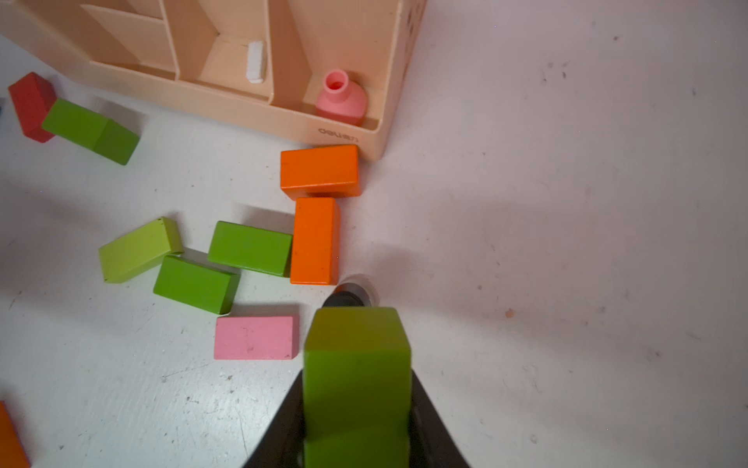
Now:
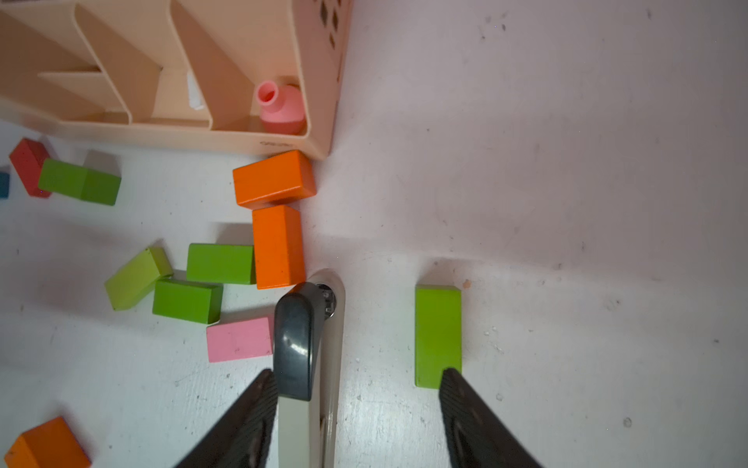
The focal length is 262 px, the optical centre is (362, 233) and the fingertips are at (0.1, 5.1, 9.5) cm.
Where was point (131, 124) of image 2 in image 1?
[177, 81]
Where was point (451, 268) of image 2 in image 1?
[495, 295]
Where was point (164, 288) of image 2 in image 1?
[173, 266]
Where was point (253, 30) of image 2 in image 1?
[337, 16]
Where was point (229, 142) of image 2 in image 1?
[283, 122]
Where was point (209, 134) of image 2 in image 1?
[267, 108]
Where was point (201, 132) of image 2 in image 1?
[259, 104]
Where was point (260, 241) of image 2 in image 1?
[301, 232]
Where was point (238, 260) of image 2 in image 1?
[272, 248]
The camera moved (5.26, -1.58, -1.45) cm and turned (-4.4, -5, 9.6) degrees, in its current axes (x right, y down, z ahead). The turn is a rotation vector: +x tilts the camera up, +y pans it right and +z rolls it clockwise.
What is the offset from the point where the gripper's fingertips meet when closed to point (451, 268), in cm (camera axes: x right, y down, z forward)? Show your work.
Same point in image 1: (495, 295)
Lens distortion: small
With the camera's turn undone = (495, 295) rotated by (4.4, 5, -9.6) degrees = (531, 251)
Shift in x = 531 - 451 = 80 px
Pixels from centre = 531 - 362 = 169 px
Depth = (focal length * move right - pixels from centre * move ahead) / shift = (262 * 5.26 - 169 * (-1.45)) / 80 = (1378.12 - (-245.05)) / 80 = 1623.17 / 80 = 20.3 cm
Right of the camera ≈ 6.9 cm
Down from the camera ≈ 2.5 cm
Offset = (right, down, depth) - fingertips = (6.9, 2.5, 20.3) - (0.1, 5.1, 9.5) = (6.8, -2.6, 10.8) cm
If I closed now, would that point be between the fingertips? no
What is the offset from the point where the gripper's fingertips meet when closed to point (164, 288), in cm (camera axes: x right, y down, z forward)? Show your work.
Same point in image 1: (173, 266)
Lens distortion: small
With the camera's turn undone = (173, 266) rotated by (4.4, 5, -9.6) degrees = (213, 272)
Shift in x = 213 - 164 = 49 px
Pixels from centre = 213 - 362 = -149 px
Depth = (focal length * move right - pixels from centre * move ahead) / shift = (262 * 5.26 - (-149) * (-1.45)) / 49 = (1378.12 - 216.05) / 49 = 1162.07 / 49 = 23.7 cm
Right of the camera ≈ -17.9 cm
Down from the camera ≈ 4.7 cm
Offset = (right, down, depth) - fingertips = (-17.9, 4.7, 23.7) - (0.1, 5.1, 9.5) = (-18.0, -0.4, 14.2) cm
If I closed now, would that point be between the fingertips? no
